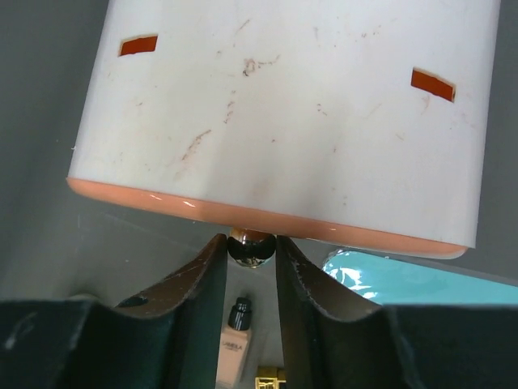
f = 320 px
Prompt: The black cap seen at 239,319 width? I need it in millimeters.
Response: 22 millimeters, roughly.

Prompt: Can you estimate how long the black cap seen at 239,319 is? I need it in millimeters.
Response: Roughly 33 millimeters at its longest.

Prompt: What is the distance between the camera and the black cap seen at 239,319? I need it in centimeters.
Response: Looks like 33.2 centimeters.

